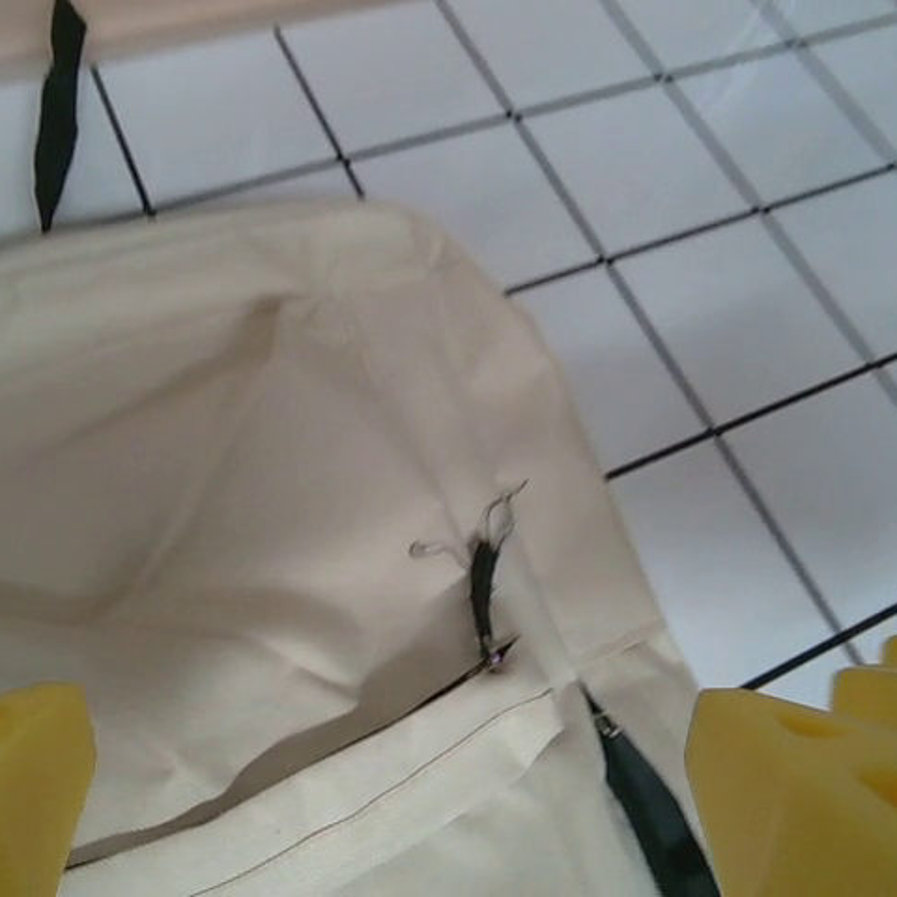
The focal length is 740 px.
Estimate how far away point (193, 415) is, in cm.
27.2
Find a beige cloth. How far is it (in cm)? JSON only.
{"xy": [137, 462], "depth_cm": 26.4}
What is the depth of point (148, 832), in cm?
19.0
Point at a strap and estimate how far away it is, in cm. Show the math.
Pixel: (677, 864)
Edges: (622, 804), (664, 784)
Apparent span = sqrt((664 - 622)^2 + (804 - 784)^2) = 47 px
Actual span ≈ 1.7 cm
Depth = focal length * actual span / apparent span = 740 * 1.7 / 47 = 26.8 cm
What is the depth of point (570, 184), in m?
0.384
